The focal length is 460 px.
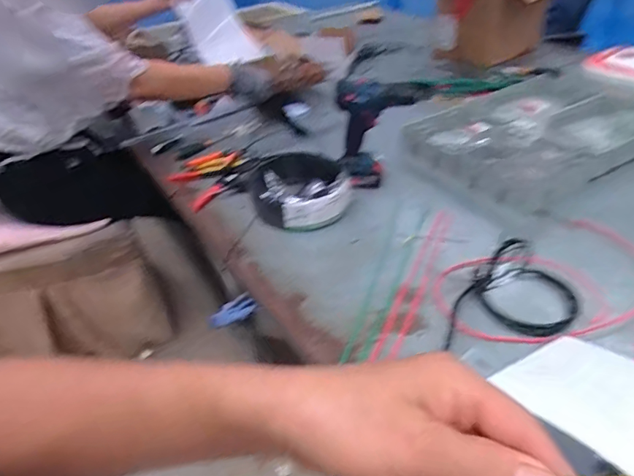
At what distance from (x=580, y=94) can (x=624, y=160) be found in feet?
0.769

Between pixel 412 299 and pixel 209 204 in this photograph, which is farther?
pixel 209 204

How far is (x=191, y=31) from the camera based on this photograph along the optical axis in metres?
1.592

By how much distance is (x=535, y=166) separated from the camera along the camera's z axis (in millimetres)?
834

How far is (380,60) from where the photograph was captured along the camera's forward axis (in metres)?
1.590

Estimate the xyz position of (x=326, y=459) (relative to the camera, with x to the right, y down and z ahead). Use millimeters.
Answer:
(4, 105, 216)

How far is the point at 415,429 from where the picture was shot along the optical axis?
20.9 centimetres

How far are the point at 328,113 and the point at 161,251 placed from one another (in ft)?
2.395

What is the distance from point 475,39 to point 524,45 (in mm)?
208

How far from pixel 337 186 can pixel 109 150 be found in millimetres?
680

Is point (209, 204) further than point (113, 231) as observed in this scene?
No

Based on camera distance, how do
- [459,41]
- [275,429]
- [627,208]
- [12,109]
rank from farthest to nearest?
[459,41]
[12,109]
[627,208]
[275,429]

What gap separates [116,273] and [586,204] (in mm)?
1118

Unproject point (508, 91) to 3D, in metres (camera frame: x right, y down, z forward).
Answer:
(0.464, -0.356, 1.106)

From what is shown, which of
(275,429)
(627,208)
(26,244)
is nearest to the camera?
(275,429)

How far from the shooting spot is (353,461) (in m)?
0.211

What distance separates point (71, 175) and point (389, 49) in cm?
114.3

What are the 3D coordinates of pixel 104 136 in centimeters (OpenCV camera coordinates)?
(-52.6, -25.1, 112.8)

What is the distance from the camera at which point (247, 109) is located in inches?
49.36

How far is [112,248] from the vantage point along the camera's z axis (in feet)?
3.823

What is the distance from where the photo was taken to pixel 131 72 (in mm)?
969

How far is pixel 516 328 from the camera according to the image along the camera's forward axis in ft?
2.113

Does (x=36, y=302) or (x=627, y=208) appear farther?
(x=36, y=302)
